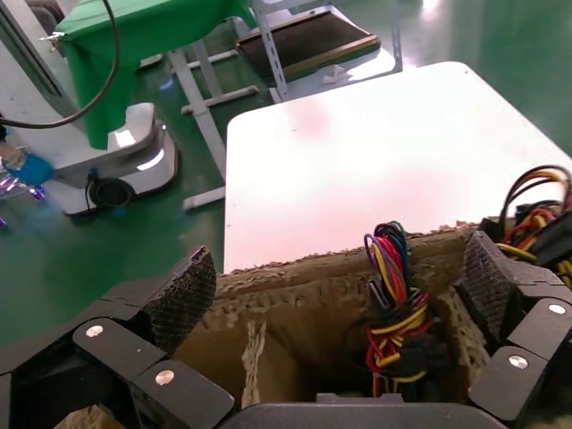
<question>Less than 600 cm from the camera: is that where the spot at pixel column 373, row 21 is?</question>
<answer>yes</answer>
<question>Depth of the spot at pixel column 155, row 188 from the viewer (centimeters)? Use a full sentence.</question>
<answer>The camera is 195.6 cm from the spot at pixel column 155, row 188.</answer>
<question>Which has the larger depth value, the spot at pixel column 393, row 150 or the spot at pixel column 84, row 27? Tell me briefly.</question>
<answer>The spot at pixel column 84, row 27 is more distant.</answer>
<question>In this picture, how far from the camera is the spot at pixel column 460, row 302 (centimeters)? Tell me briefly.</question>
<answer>That's 20.9 cm.</answer>
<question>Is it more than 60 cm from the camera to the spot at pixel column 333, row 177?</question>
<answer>yes</answer>
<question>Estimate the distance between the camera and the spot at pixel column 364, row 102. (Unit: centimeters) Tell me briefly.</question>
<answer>I'd estimate 87.0 cm.</answer>
